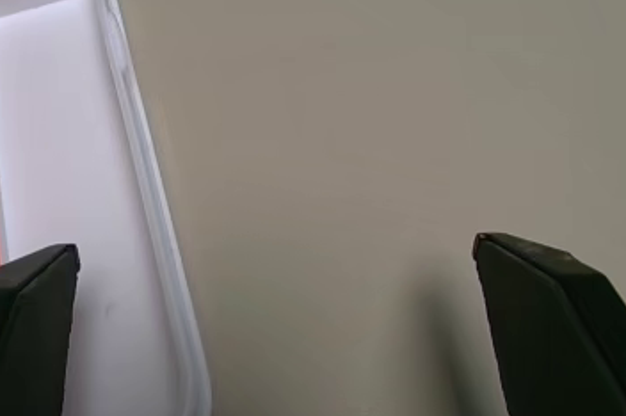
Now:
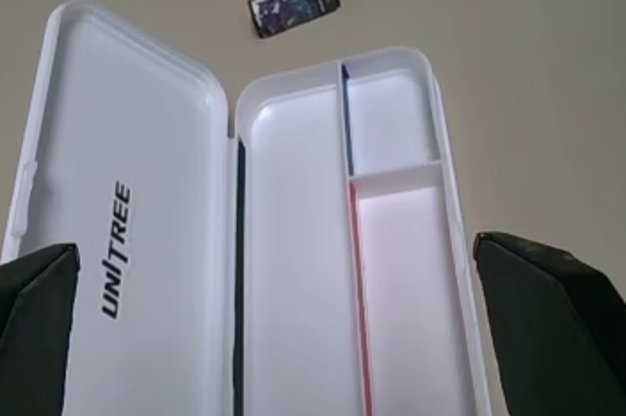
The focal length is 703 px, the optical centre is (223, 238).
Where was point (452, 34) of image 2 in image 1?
out of view
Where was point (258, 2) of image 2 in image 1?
out of view
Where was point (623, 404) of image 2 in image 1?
on the gripper
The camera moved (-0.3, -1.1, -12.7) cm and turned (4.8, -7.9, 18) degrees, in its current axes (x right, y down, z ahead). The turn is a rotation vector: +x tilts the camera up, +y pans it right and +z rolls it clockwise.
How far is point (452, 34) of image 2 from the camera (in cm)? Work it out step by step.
Match in image 1: out of view, so can't triangulate
Depth ≈ 30.7 cm
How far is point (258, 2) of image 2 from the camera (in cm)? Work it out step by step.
Match in image 1: out of view, so can't triangulate
Depth ≈ 33.7 cm
